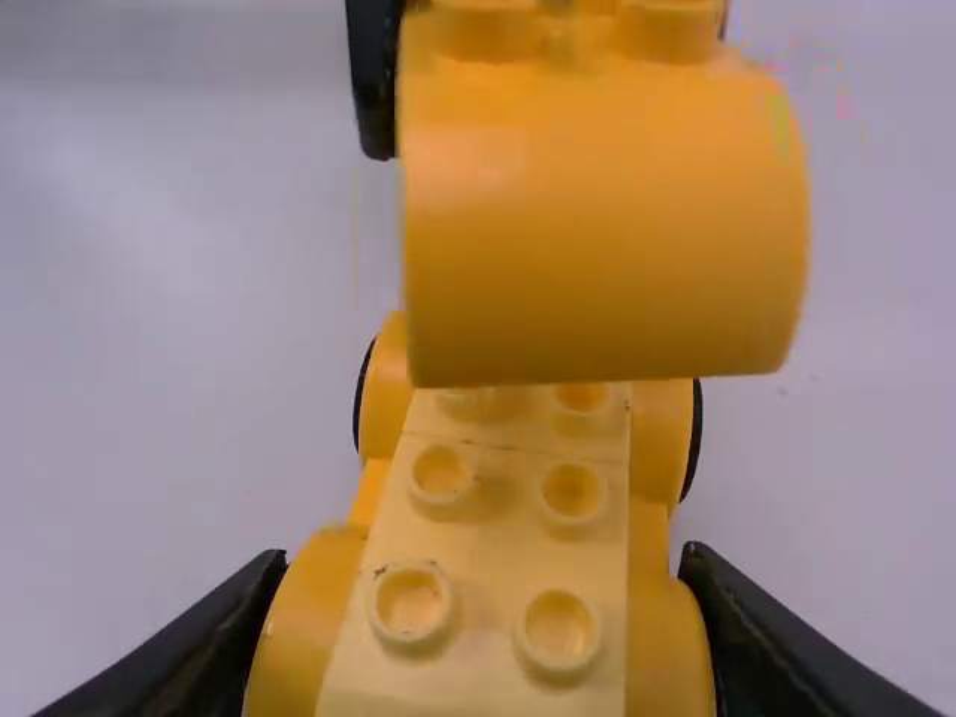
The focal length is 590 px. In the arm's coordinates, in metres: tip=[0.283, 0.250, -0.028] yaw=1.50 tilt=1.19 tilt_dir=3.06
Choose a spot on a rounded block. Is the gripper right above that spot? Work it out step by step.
Rounded block: at (598, 224)
Spot straight below the gripper: (484, 580)
Gap right in the image ≈ 0.009 m
Gap up in the image ≈ 0.002 m
Image right, in the arm's axes = (cos(yaw), sin(yaw)) = (cos(1.50), sin(1.50)) = (0.071, 0.997)
Image up, in the arm's axes = (-sin(yaw), cos(yaw)) = (-0.997, 0.071)
Move = gap right × image right + gap up × image up = 0.009 × (0.071, 0.997) + 0.002 × (-0.997, 0.071) = (-0.001, 0.009) m
Goal = tip + move = (0.283, 0.250) + (-0.001, 0.009) = (0.282, 0.259) m
Length of the move = √((-0.001)² + 0.009²) = 0.009 m
Lined up (within 0.02 m)? 0.009 < 0.02, so yes
